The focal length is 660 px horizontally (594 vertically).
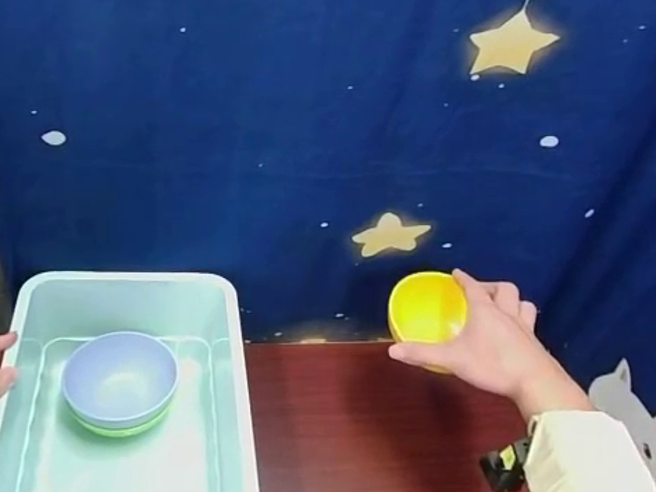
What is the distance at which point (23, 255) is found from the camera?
60.6cm

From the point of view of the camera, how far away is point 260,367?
2.563ft

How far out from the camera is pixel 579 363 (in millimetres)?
828

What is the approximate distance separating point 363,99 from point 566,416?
0.297m

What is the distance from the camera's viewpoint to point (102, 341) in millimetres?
663

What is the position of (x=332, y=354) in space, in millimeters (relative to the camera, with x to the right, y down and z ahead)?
(3, 140, 810)

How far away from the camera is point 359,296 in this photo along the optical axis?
0.764m

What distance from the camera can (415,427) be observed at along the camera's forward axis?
76.2 cm

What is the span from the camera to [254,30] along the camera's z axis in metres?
0.468

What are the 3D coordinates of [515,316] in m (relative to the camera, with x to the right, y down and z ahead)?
(0.159, 0.064, 0.604)

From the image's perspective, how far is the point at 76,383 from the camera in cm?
63.8

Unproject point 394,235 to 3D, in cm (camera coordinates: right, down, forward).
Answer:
(6.6, -1.3, 68.9)

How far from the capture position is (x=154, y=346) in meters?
0.679

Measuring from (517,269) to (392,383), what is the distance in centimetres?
20.2
